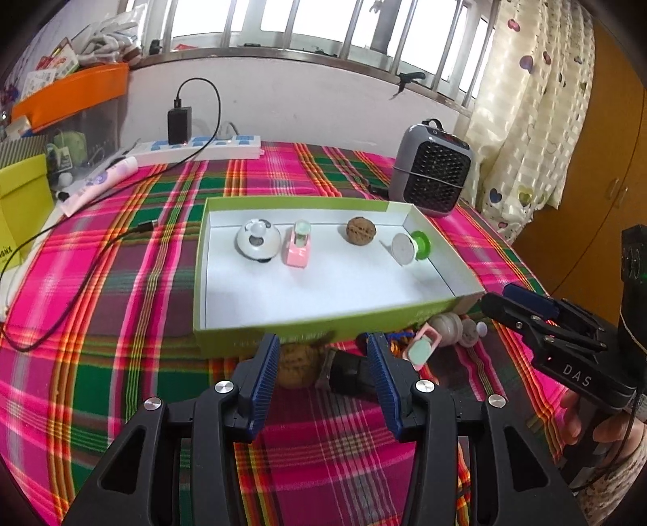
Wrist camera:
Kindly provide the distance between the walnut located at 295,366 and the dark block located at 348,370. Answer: Roughly 1.2 inches.
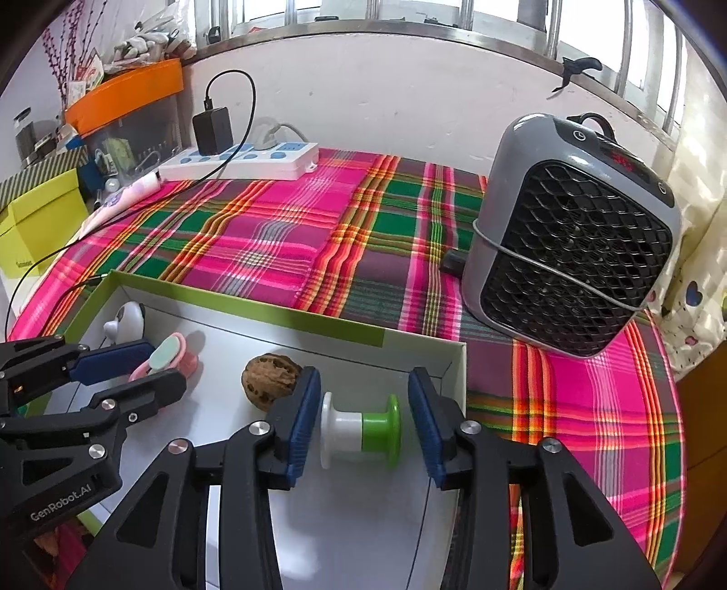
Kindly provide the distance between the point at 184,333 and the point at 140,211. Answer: Roughly 9.9 inches.
